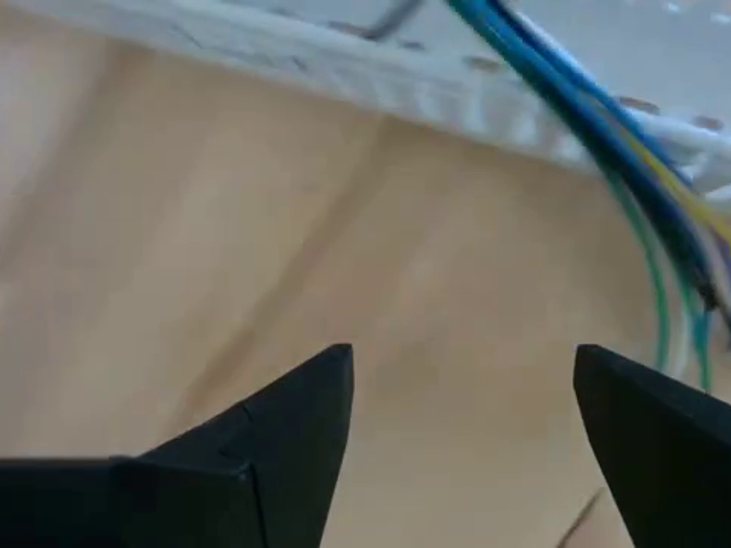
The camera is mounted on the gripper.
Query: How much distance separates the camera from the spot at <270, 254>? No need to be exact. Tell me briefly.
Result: Somewhere near 18cm.
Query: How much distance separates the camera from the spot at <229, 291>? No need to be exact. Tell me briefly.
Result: Somewhere near 18cm.
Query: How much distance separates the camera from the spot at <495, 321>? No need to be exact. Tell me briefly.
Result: Somewhere near 16cm.
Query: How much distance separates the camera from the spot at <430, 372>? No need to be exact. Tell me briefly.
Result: Somewhere near 16cm.
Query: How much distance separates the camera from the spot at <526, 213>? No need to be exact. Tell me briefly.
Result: Somewhere near 16cm.
